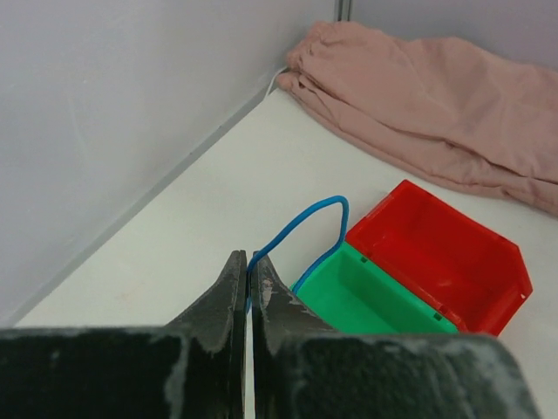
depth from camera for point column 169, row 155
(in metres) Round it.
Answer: 0.60m
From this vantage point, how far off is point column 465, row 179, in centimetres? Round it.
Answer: 55cm
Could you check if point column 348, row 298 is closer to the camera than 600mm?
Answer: yes
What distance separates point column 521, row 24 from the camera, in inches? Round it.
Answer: 26in
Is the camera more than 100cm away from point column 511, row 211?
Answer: no
